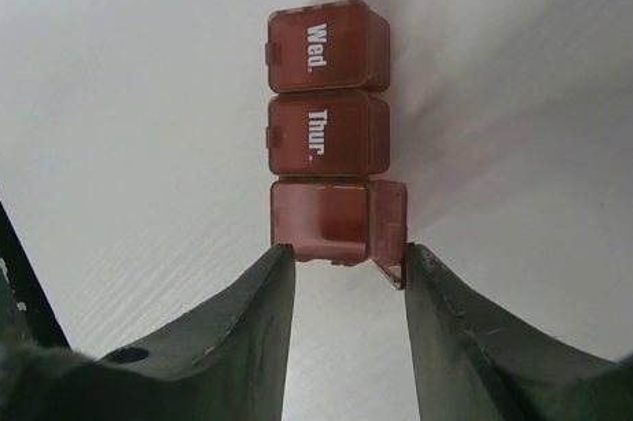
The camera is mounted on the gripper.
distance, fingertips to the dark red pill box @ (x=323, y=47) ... 7 centimetres.
